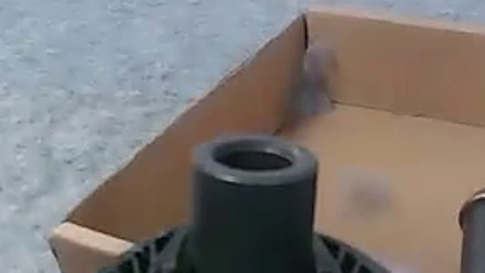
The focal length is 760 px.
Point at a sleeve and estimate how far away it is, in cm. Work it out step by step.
Position in the image: (251, 256)
Endpoints: (193, 265), (314, 266)
Span in pixels = sqrt((314 - 193)^2 + (266 - 265)^2) = 121 px
Real span: about 1.8 cm
Depth = focal length * real span / span in pixels = 760 * 1.8 / 121 = 11.3 cm
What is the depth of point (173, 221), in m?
0.244
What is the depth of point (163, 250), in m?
0.116
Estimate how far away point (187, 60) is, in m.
0.366
